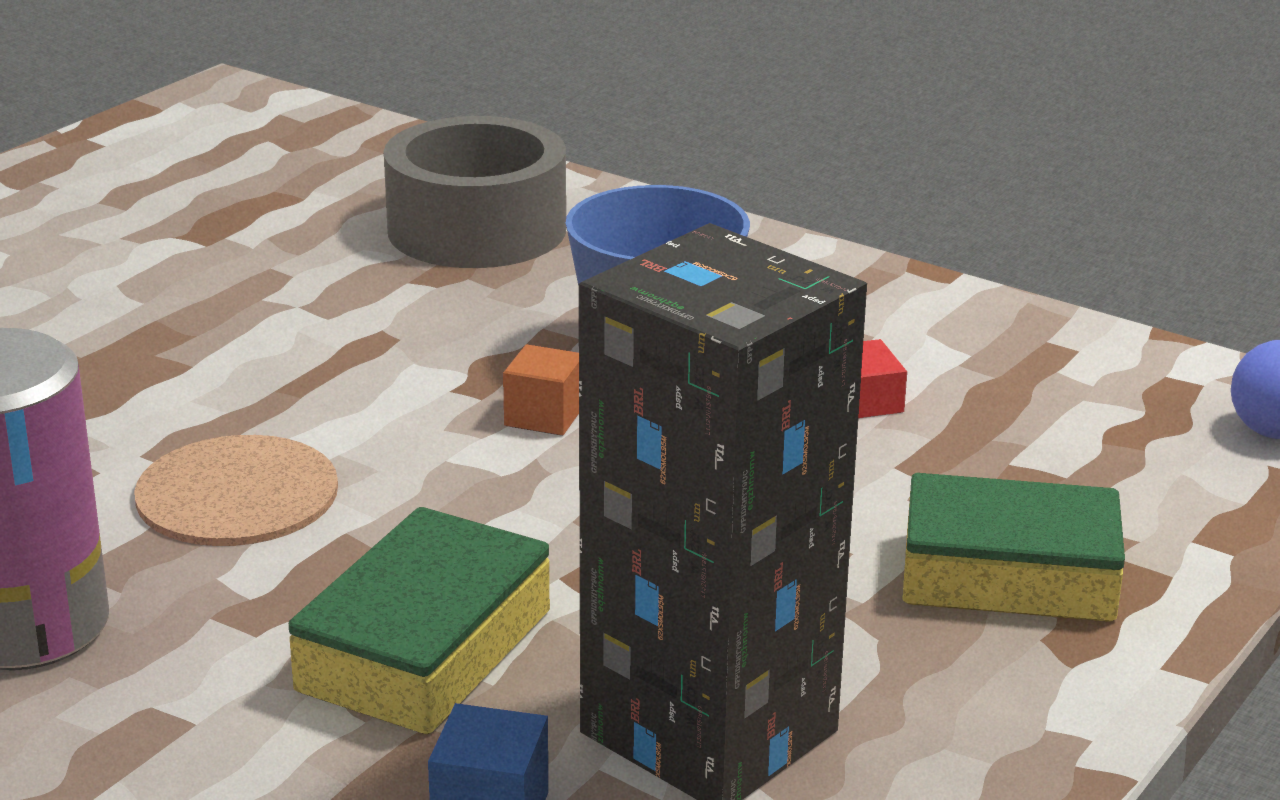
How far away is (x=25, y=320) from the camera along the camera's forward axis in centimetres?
115.1

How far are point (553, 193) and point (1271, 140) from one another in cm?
238.1

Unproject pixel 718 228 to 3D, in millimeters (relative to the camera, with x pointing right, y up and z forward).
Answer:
(28, 61, 800)

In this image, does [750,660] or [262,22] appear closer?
[750,660]

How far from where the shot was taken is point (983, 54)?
12.061ft

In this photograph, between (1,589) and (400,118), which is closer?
(1,589)

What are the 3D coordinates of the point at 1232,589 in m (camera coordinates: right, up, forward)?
(0.249, -0.080, 0.944)

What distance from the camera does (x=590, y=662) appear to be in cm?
83.3

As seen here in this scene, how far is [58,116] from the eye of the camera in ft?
11.151

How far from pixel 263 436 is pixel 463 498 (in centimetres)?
10.7

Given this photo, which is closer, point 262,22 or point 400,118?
point 400,118

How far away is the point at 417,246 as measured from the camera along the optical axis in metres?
1.214

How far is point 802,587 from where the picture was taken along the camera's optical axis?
0.800 metres

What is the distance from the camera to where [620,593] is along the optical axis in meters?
0.806

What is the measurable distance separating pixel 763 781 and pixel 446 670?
0.127 metres

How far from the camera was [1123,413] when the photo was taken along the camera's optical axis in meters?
1.077

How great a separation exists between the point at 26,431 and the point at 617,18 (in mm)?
3055
